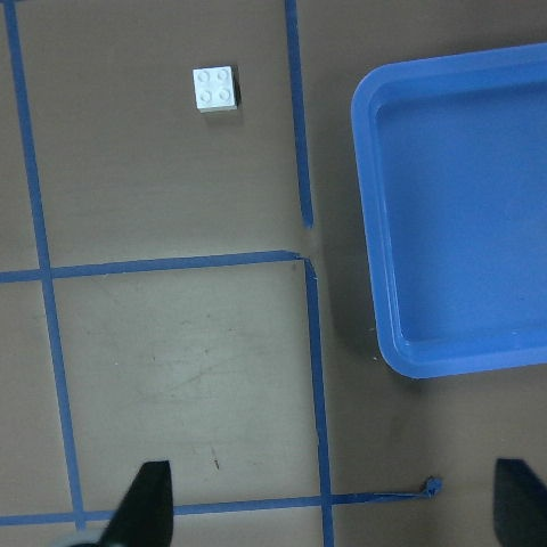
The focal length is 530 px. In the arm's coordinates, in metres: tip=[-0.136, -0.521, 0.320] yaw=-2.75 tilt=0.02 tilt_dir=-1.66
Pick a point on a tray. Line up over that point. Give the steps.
Tray: pixel (508, 160)
Where the gripper would land: (307, 303)
Error right in the image ~ 0.180 m
Error up in the image ~ 0.126 m
Image right, in the arm's axes = (cos(yaw), sin(yaw)) = (cos(-2.75), sin(-2.75)) = (-0.924, -0.382)
Image up, in the arm's axes = (-sin(yaw), cos(yaw)) = (0.382, -0.924)
Move = error right * image right + error up * image up = 0.180 * (-0.924, -0.382) + 0.126 * (0.382, -0.924) = (-0.118, -0.185) m
Goal = tip + move = (-0.136, -0.521) + (-0.118, -0.185) = (-0.254, -0.706) m
Distance to move = sqrt((-0.118)**2 + (-0.185)**2) = 0.219 m
Already lined up (within 0.02 m)? 0.219 >= 0.02, so no
